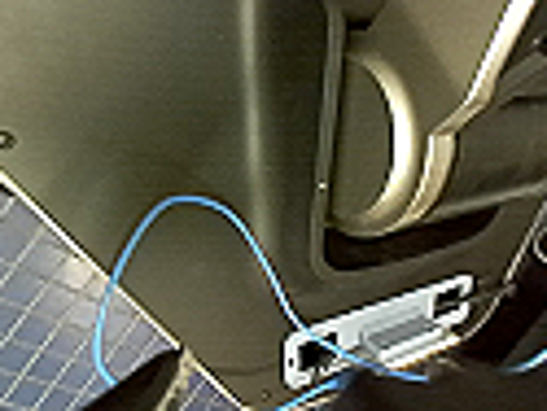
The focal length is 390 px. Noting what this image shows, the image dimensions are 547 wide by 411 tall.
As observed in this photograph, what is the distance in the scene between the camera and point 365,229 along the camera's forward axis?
252mm

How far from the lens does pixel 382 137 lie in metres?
0.219

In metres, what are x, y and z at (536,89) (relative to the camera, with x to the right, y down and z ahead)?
(0.123, -0.054, 0.200)

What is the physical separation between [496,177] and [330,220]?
98 millimetres

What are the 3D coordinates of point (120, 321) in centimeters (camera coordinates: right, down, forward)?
(-24.6, 18.7, 60.3)

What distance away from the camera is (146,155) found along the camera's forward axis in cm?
22.4

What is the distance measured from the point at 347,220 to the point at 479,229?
171 millimetres

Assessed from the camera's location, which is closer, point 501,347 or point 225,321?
point 225,321

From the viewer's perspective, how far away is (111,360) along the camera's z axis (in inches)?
24.33

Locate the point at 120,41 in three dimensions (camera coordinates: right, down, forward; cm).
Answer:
(-8.2, -8.8, 20.5)

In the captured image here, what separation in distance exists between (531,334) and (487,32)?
1145mm

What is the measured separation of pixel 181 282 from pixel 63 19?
6.51 inches

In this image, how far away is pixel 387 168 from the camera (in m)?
0.220

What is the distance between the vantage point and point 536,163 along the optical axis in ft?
0.833

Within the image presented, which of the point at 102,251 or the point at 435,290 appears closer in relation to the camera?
the point at 102,251

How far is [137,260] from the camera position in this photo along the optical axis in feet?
0.774

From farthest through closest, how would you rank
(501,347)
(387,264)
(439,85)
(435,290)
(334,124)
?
(501,347) → (435,290) → (387,264) → (334,124) → (439,85)

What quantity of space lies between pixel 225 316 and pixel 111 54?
0.611ft

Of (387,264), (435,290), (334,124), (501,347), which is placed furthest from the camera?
(501,347)

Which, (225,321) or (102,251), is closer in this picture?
(102,251)

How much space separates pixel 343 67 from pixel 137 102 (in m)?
0.119

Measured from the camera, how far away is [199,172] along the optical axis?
0.798ft

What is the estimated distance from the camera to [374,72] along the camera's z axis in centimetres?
21.6
